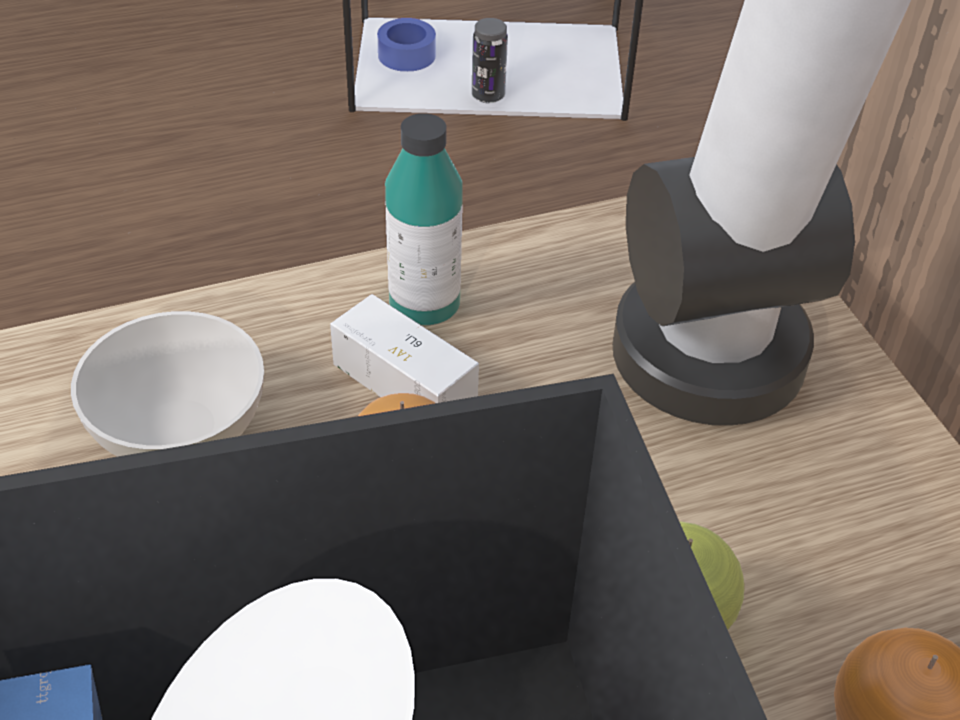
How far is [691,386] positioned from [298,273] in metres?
0.313

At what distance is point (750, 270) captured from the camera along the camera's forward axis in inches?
31.00

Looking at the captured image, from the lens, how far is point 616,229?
101.2cm

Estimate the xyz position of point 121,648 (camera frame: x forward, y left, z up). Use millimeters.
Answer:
(642, 180, -145)

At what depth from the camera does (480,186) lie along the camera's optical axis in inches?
86.84

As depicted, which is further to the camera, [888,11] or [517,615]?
[517,615]

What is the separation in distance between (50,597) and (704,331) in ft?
1.471

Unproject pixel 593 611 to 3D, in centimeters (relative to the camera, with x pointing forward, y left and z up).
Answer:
(67.3, -6.0, -13.2)

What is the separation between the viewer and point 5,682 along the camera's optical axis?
0.569 metres

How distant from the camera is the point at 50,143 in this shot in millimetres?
2258

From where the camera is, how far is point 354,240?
82.59 inches

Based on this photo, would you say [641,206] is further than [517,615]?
Yes

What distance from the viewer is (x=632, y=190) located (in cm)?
84.4

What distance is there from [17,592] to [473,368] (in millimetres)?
346

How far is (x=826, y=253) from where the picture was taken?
0.795 m

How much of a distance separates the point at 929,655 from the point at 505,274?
17.05 inches

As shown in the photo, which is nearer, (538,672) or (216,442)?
(216,442)
